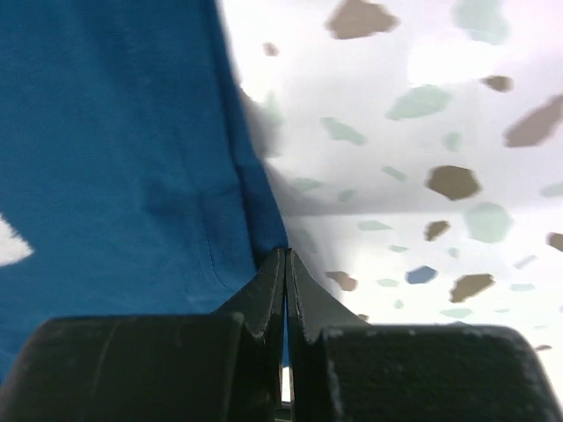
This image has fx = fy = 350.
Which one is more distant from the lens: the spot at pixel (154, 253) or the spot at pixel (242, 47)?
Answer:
the spot at pixel (154, 253)
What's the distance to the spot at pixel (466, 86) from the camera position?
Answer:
roughly 4.6 inches
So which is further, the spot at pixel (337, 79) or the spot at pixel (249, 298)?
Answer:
the spot at pixel (337, 79)
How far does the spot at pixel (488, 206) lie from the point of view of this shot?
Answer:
roughly 5.7 inches
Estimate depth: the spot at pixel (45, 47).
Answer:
roughly 5.3 inches
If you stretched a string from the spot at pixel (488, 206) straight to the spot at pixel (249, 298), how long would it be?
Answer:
roughly 4.4 inches
